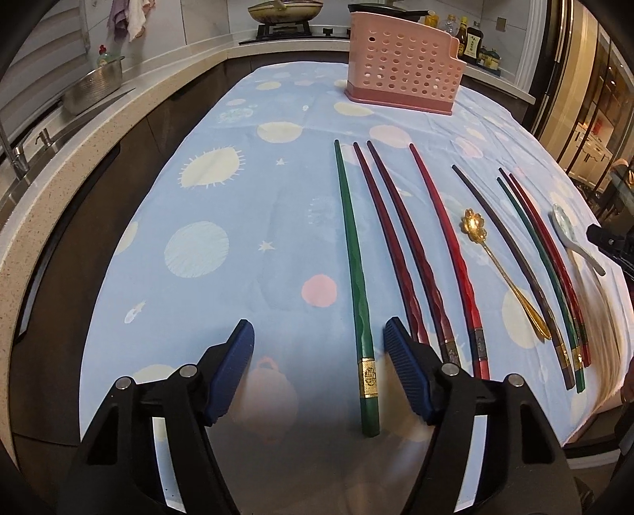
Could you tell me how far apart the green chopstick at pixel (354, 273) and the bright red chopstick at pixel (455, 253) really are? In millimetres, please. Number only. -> 75
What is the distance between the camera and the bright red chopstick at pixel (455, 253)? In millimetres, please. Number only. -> 149
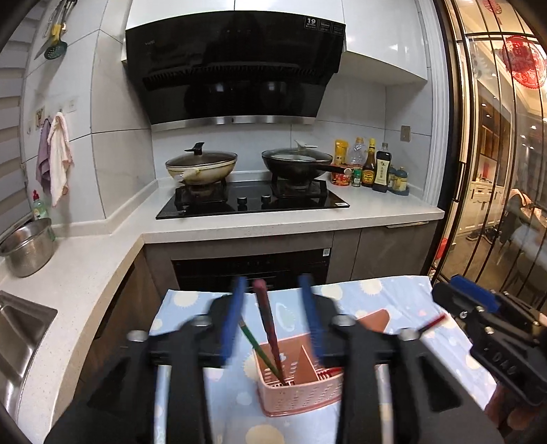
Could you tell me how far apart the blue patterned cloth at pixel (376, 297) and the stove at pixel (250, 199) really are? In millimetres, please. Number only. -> 613
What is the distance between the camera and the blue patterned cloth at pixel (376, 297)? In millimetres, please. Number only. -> 455
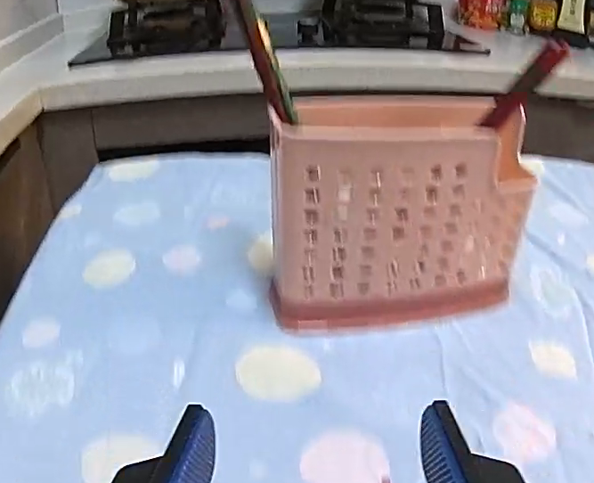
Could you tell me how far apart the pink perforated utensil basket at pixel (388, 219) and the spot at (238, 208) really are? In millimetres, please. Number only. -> 217
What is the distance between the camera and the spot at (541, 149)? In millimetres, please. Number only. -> 939
